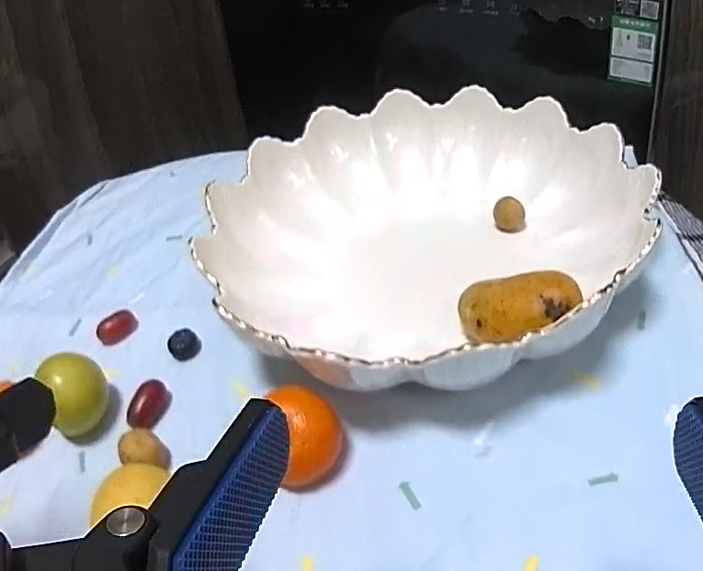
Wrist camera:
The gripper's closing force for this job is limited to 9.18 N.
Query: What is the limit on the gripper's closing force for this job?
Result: The closing force is limited to 9.18 N.
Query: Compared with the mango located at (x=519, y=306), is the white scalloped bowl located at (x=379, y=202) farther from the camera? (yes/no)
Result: Yes.
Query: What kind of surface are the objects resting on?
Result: A table with a light blue patterned cloth
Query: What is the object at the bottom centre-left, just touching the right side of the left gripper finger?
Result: It is an orange-coloured round fruit that looks like an orange.
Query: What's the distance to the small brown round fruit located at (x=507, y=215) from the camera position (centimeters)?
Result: 37.5 centimeters.
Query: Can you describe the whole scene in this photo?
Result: A large pale bowl with a wavy, gold-trimmed rim sits on a table, holding a yellow fruit with dark spots and a small round brown one. More fruits of various colours lie on the cloth to the left and in front of the bowl. Parts of a black and blue gripper show at the lower edges.
